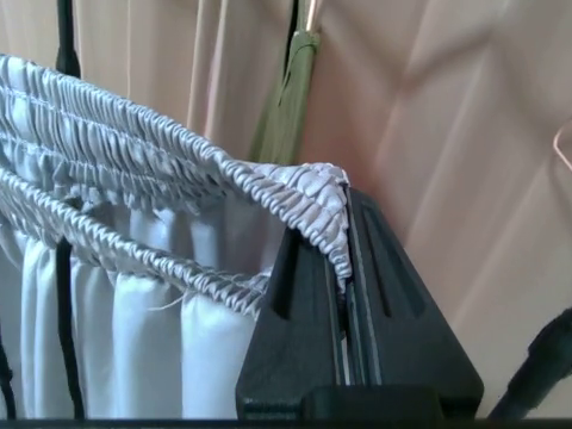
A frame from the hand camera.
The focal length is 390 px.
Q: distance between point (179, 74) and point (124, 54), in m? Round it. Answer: about 0.18 m
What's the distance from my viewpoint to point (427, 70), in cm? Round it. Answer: about 44 cm
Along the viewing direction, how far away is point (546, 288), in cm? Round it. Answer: about 44 cm
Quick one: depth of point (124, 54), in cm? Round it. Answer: about 73 cm
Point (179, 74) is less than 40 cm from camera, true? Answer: no
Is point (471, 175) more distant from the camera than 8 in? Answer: yes
